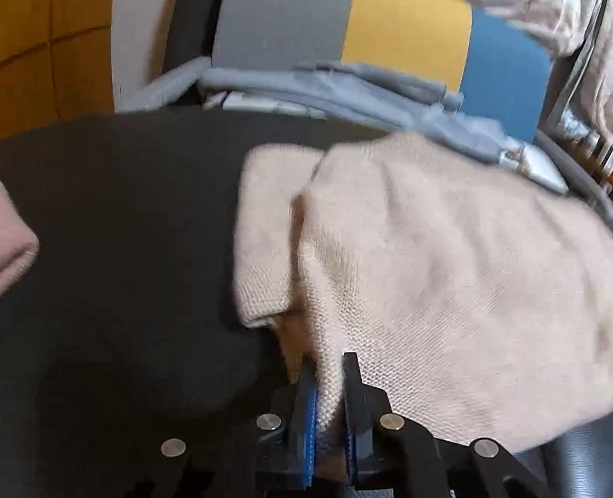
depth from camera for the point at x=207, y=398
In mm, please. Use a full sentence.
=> The point at x=207, y=398 lies at roughly 111 mm from the camera.
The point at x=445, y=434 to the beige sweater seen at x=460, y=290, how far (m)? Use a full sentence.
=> Between the point at x=445, y=434 and the beige sweater seen at x=460, y=290, the distance is 0.089 m.
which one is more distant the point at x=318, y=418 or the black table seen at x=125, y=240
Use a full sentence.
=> Comparing how far the point at x=318, y=418 and the black table seen at x=125, y=240 are from the camera, the farther is the black table seen at x=125, y=240.
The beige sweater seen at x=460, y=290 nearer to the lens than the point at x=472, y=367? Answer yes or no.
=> no
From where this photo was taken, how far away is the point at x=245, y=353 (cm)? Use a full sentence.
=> Relative to the camera, the point at x=245, y=353 sits at a depth of 12.9 cm.
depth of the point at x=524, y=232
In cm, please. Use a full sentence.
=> In this image, the depth of the point at x=524, y=232 is roughly 22.7 cm.
